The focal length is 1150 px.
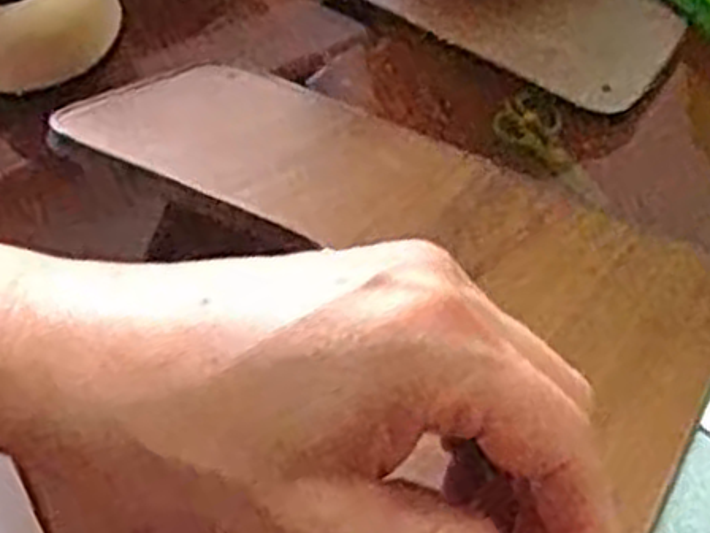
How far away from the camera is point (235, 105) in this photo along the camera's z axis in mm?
520

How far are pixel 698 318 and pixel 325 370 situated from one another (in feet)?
0.797

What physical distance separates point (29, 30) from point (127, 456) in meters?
0.354

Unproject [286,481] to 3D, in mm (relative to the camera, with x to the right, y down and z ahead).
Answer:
(-13, 42, 232)

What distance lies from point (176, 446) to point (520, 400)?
0.223 ft

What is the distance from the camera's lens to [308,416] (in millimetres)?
228

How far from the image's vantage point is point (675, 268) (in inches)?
18.34

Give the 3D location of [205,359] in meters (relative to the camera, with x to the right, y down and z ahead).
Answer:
(-0.028, 0.018, 0.232)

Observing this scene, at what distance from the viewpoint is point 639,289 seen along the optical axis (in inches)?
17.33

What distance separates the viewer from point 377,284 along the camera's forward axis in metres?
0.237

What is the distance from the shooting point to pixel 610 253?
1.520 feet

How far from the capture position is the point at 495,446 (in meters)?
0.240

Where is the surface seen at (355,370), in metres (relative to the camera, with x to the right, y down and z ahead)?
(0.001, 0.020, 0.228)

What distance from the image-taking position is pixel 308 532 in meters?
0.237

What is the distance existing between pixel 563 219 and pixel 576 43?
12.0cm

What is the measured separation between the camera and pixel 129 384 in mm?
232
